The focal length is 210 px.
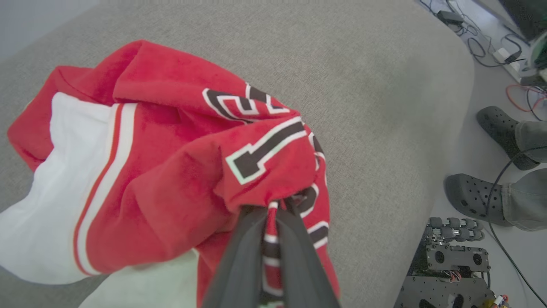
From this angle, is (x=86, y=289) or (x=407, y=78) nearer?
(x=86, y=289)

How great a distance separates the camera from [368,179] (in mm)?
225

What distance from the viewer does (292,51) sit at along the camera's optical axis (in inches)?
10.00

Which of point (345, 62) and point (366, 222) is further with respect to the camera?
point (345, 62)

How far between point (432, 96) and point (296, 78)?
0.658ft

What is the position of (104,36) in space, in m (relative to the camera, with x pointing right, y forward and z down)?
(-0.185, 0.220, -0.140)

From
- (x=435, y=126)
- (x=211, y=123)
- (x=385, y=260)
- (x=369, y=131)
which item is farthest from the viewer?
(x=435, y=126)

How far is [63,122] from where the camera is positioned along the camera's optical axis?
0.14 metres

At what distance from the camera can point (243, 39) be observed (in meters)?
0.24

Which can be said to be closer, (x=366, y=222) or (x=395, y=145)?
(x=366, y=222)

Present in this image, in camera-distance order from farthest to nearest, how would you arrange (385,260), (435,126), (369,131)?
(435,126) → (369,131) → (385,260)

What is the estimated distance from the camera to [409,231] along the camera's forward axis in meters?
0.22

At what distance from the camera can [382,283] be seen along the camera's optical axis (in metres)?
0.20

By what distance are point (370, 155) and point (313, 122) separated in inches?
2.92

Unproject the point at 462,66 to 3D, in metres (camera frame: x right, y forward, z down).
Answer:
(0.294, 0.314, -0.153)

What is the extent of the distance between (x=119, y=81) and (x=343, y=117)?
208mm

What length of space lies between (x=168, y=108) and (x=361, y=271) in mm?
213

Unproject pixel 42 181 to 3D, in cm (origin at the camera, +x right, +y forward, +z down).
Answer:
(-16.8, 14.4, 1.3)

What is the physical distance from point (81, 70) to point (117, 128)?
65 mm

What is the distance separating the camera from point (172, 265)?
0.15 m

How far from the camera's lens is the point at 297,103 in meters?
0.23

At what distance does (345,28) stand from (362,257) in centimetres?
29.7

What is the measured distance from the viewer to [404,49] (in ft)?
0.99
